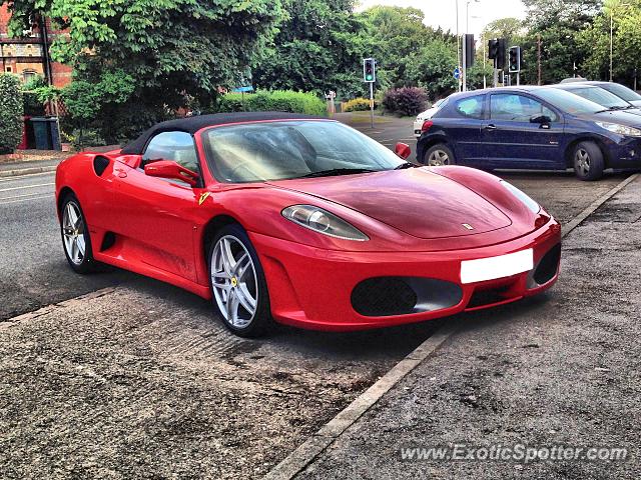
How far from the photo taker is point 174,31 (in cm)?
2705

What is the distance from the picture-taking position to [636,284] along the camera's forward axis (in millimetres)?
5426

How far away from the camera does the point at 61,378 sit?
4227 mm

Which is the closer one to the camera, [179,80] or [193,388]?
[193,388]

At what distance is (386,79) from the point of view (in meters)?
46.9

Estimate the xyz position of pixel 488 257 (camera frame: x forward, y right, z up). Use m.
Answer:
(4.38, 0.87, -0.09)

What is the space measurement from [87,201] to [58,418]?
116 inches

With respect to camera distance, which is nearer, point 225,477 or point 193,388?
point 225,477

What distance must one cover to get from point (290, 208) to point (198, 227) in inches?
29.4

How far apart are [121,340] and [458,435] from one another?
2363 millimetres

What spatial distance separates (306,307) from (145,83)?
80.6ft

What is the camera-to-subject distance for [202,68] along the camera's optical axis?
92.0 ft

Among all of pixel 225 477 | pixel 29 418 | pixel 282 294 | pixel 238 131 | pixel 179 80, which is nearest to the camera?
pixel 225 477

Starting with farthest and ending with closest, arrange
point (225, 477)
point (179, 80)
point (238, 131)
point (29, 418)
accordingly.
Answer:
point (179, 80) > point (238, 131) > point (29, 418) > point (225, 477)

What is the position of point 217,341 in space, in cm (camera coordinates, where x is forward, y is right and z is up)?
(475, -58, -57)

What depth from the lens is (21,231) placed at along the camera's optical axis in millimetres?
9219

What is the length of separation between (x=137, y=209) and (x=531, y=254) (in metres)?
2.61

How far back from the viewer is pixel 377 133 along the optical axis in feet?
115

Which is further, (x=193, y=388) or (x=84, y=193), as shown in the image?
(x=84, y=193)

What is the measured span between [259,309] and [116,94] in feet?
78.8

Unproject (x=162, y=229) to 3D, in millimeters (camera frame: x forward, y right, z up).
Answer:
(5379, -1008, 67)

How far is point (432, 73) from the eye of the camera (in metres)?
67.2

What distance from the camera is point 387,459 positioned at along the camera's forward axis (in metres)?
3.03
